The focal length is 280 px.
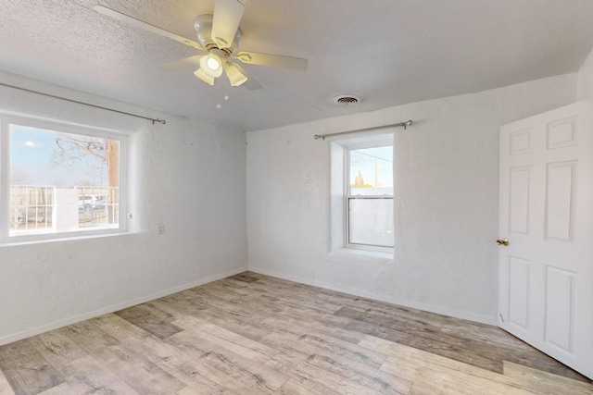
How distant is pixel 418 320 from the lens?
9.45 ft

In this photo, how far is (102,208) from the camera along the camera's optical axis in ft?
10.7

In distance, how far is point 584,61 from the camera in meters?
2.19

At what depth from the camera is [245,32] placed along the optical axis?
1.81m

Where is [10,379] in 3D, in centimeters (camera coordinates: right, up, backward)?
(-200, -128, -198)

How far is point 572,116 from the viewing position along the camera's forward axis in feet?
6.84

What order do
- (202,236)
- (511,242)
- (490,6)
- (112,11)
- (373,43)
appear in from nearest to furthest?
(112,11) → (490,6) → (373,43) → (511,242) → (202,236)

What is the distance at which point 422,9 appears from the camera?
1594 millimetres

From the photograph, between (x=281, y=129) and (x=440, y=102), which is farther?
(x=281, y=129)

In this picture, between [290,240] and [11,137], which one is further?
[290,240]

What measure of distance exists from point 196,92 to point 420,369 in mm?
3127

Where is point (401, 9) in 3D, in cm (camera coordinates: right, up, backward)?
(59, 106, -159)

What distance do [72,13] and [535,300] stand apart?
387 centimetres

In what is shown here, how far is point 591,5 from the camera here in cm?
154

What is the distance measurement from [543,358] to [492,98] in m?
2.29

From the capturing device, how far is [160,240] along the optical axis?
3.58 meters

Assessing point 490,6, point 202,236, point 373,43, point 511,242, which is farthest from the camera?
point 202,236

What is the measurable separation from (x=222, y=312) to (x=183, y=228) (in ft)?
4.34

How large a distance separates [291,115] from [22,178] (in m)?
2.85

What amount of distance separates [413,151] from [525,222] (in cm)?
124

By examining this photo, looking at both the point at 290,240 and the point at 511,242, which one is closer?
the point at 511,242

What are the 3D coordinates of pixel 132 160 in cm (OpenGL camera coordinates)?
(-196, 44, -340)

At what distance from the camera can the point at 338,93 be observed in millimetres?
2859
